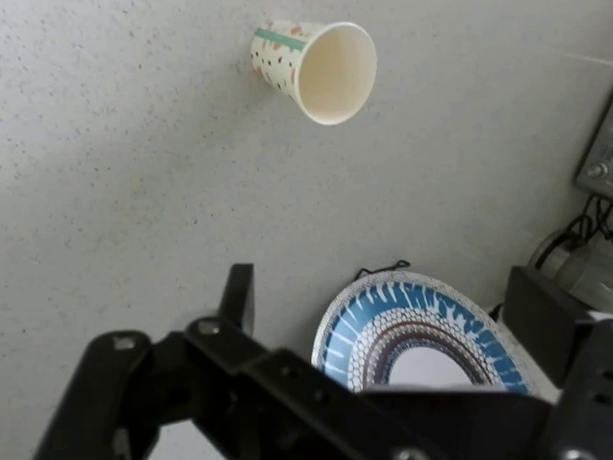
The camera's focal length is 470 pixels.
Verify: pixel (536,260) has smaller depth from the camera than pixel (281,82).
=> no
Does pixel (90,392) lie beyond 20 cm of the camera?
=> no
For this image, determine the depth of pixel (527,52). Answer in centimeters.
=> 72.6
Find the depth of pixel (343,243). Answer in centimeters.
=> 70.4
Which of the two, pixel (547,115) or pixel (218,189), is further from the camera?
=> pixel (547,115)
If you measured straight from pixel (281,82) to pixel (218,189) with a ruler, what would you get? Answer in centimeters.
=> 15.8
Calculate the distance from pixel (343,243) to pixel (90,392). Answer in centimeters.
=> 62.2
